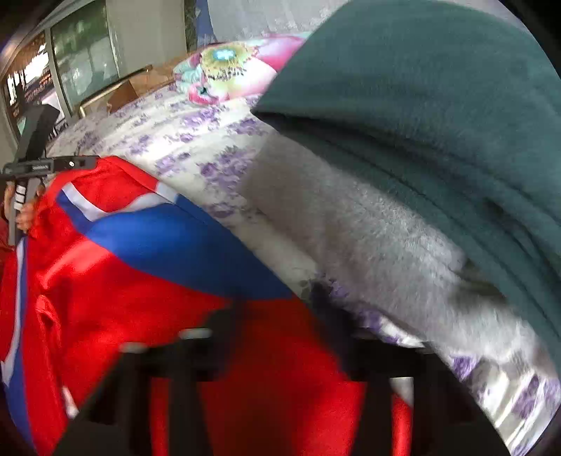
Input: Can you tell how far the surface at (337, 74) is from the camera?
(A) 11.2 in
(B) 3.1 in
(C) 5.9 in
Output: B
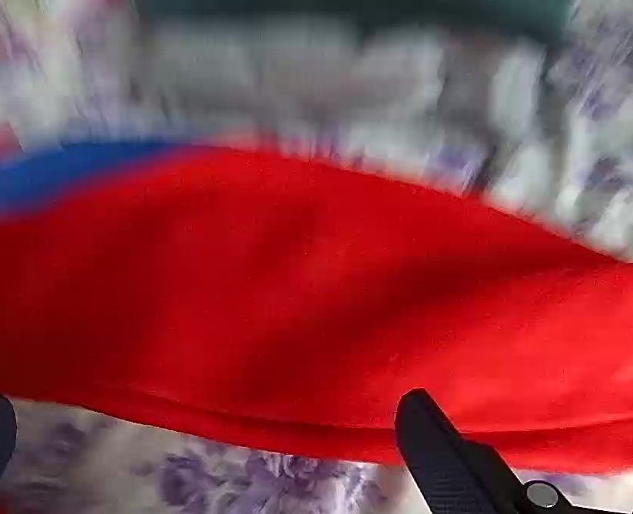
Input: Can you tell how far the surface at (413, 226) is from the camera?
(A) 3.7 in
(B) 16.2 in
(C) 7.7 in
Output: C
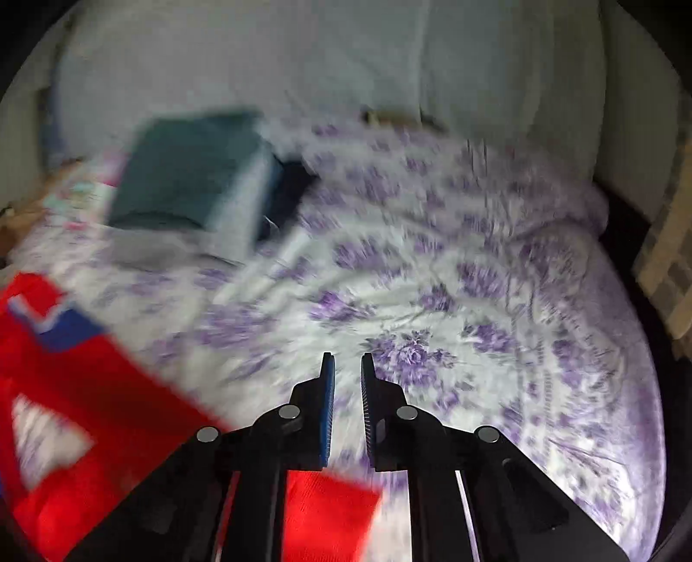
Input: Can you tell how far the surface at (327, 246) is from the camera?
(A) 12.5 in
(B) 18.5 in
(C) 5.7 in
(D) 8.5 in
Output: A
